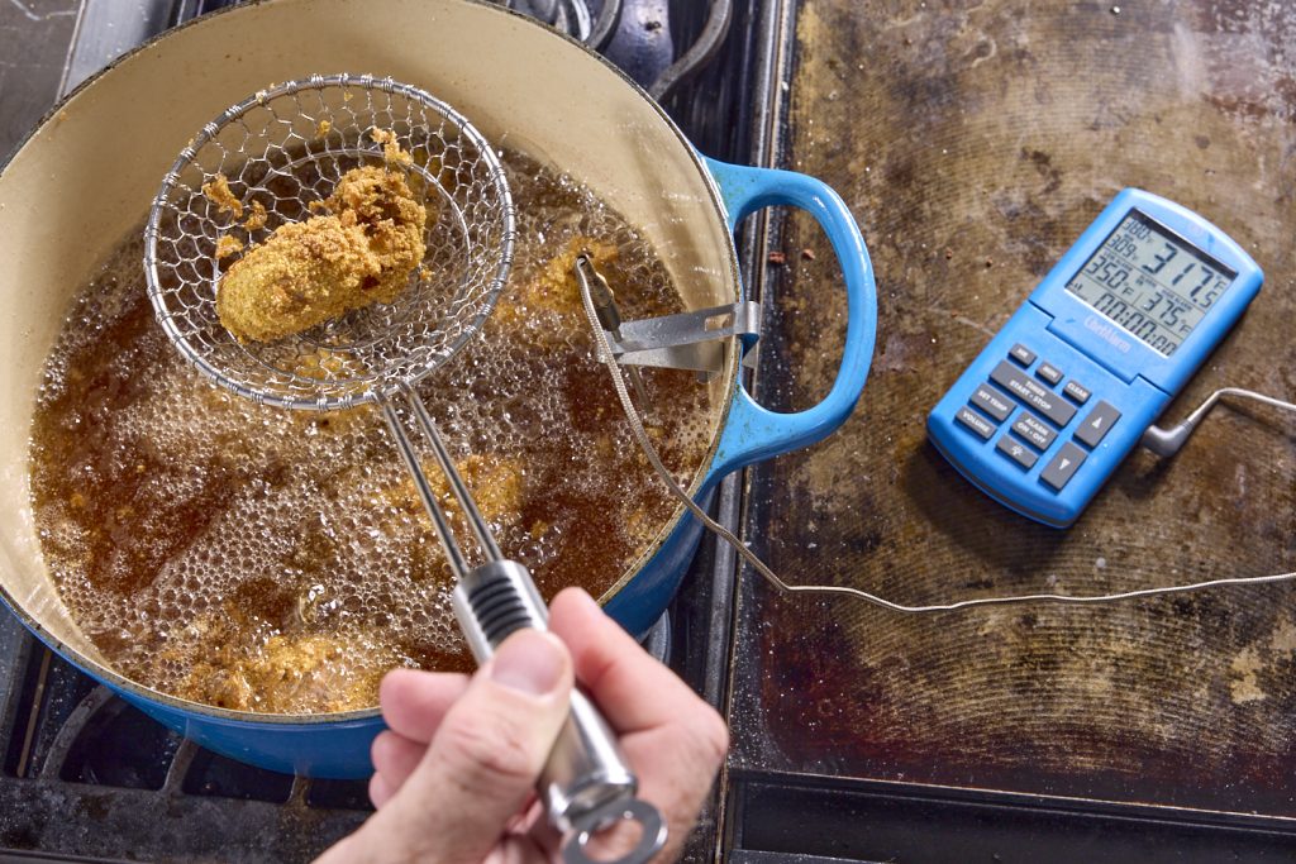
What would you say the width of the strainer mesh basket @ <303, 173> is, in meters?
around 0.129 m
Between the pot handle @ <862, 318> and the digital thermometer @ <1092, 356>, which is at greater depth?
the digital thermometer
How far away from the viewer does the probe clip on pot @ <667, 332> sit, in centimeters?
around 53.3 cm
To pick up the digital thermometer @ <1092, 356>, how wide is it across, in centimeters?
around 6.9 cm
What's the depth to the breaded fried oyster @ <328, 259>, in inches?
around 21.6 in
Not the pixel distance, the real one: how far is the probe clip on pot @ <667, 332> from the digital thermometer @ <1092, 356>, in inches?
around 7.2 in
